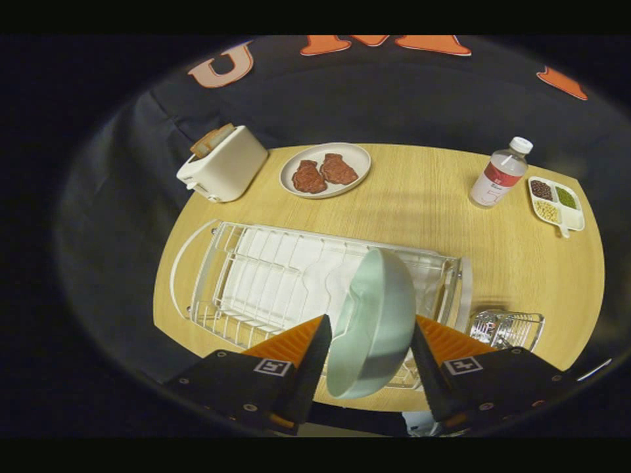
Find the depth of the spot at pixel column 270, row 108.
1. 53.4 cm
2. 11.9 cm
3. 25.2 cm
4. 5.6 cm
1.
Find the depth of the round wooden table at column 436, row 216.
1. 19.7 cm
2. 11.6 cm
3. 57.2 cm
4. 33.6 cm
4.
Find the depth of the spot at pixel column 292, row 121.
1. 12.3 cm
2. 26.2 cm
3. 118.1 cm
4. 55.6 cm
4.
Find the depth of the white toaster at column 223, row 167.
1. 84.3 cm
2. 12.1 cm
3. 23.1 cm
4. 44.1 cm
4.
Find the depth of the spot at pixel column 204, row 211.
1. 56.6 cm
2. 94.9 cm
1.
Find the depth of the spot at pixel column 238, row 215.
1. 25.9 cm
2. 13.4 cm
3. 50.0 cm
3.
